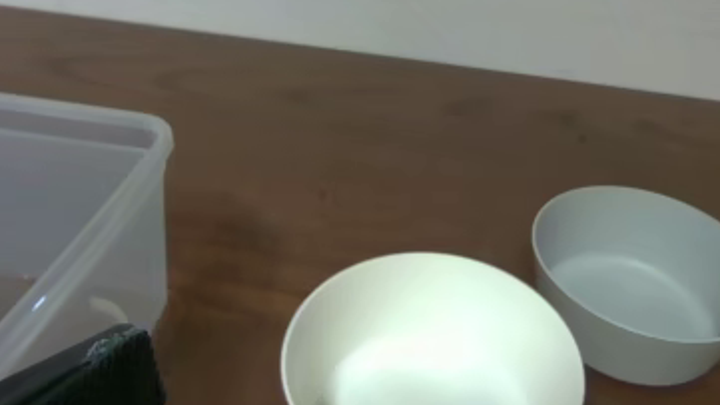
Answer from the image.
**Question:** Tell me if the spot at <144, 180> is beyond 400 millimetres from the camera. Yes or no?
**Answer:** no

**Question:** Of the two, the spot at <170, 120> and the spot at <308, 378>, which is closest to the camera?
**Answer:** the spot at <308, 378>

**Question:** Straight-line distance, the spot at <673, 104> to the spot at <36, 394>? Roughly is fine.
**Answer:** approximately 582 millimetres

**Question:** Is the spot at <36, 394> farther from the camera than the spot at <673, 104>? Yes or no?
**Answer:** no

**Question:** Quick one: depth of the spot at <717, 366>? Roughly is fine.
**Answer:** approximately 314 millimetres

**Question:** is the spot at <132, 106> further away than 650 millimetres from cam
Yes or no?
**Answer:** no

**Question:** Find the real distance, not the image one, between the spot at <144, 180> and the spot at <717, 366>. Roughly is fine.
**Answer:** approximately 284 millimetres

